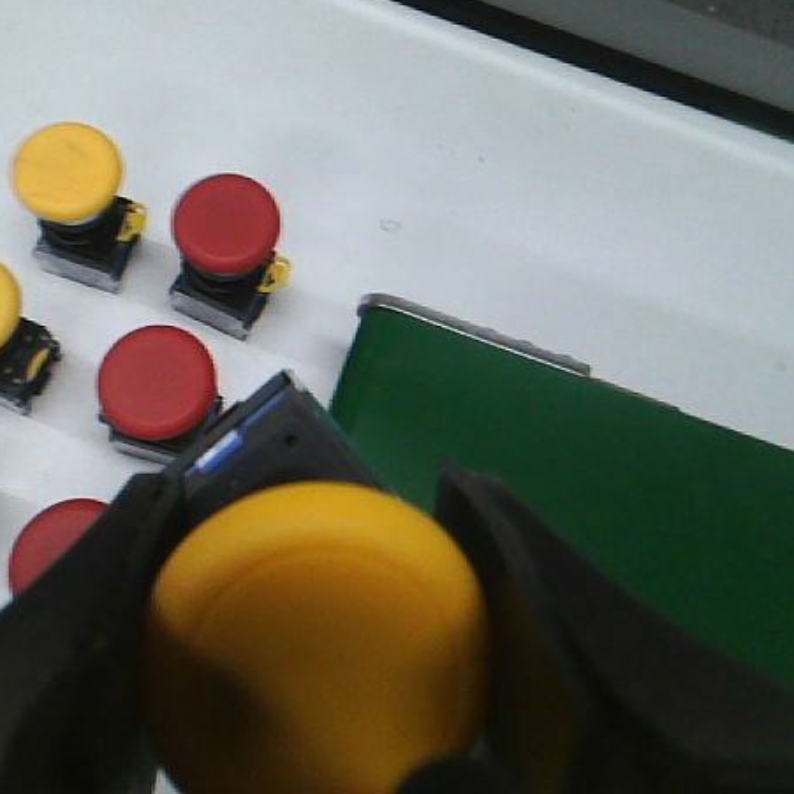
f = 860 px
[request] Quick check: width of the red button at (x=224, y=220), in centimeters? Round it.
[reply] 4
